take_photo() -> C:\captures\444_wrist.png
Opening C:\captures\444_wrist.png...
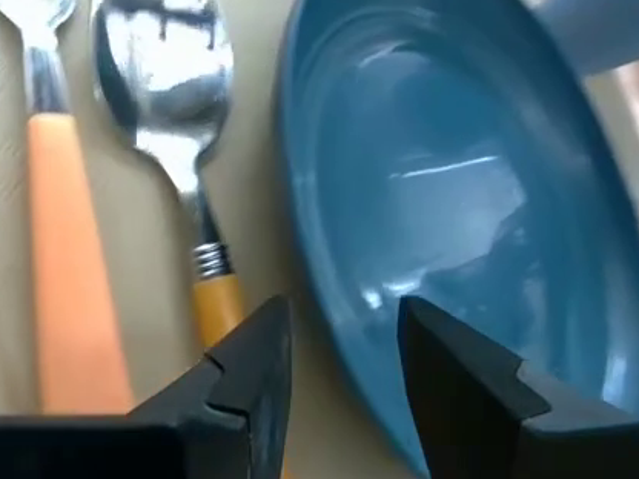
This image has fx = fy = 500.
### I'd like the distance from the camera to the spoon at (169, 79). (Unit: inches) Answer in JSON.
{"result_in": 5.8}

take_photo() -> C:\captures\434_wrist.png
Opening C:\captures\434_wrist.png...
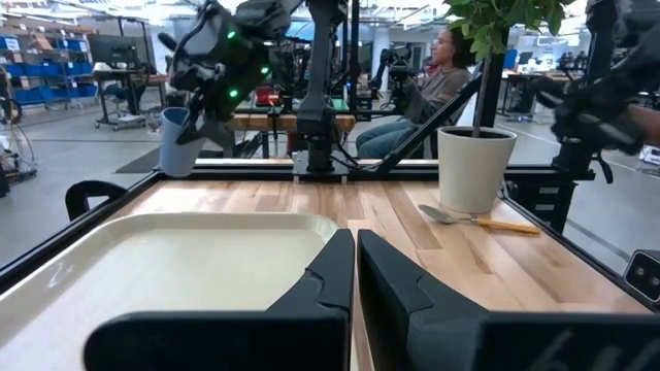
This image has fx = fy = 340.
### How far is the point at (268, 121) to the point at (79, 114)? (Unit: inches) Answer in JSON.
{"result_in": 213.2}

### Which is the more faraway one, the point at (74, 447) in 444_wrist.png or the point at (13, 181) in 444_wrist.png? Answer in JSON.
{"result": "point at (13, 181) in 444_wrist.png"}

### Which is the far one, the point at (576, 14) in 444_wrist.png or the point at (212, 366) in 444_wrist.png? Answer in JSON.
{"result": "point at (576, 14) in 444_wrist.png"}

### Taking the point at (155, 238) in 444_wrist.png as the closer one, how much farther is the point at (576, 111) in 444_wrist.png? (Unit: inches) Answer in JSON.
{"result_in": 5.3}

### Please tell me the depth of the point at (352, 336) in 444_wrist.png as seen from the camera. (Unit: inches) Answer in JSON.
{"result_in": 5.4}

